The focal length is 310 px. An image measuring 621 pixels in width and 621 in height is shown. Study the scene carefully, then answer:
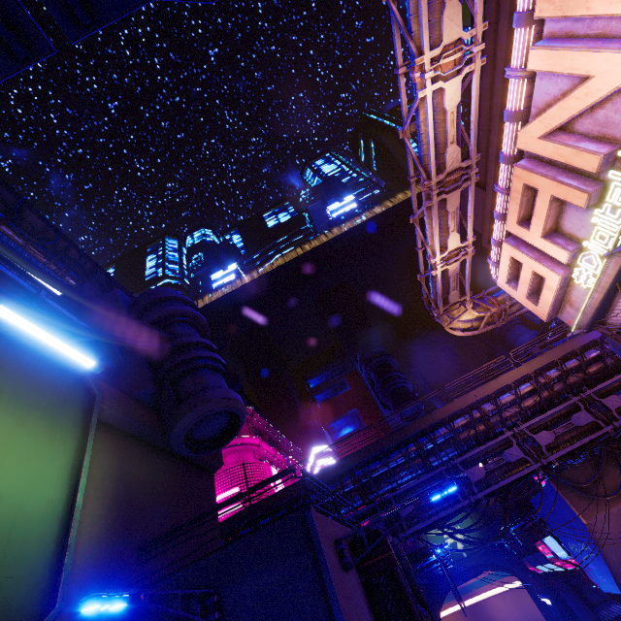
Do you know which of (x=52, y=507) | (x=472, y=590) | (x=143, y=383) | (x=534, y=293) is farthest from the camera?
(x=472, y=590)

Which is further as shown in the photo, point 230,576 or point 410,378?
point 410,378

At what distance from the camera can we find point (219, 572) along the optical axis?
685 centimetres

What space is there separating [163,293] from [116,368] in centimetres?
411

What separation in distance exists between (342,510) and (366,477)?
323 centimetres

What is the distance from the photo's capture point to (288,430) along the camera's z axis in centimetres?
7212

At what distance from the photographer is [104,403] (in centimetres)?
927

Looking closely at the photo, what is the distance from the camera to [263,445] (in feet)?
139

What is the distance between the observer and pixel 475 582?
2249 inches

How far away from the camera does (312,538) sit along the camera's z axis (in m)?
6.62

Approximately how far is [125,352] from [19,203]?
88.9ft

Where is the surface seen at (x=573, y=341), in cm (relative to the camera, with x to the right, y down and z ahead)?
(1807, 210, 2130)

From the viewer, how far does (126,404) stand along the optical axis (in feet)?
33.2

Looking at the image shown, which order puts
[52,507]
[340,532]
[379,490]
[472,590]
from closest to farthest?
[52,507] → [340,532] → [379,490] → [472,590]

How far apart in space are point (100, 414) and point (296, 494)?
1605 cm

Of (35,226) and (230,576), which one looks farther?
(35,226)

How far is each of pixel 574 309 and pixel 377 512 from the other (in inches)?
670

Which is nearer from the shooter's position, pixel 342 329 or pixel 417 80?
pixel 417 80

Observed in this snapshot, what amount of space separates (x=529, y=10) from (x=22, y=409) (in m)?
18.7

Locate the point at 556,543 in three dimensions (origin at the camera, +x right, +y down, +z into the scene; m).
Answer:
(19.95, 18.93, 25.19)

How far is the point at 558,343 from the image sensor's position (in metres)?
30.5

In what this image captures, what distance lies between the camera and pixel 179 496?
35.8 ft

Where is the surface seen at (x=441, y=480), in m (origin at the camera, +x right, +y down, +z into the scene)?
(8.85, 11.46, 20.89)
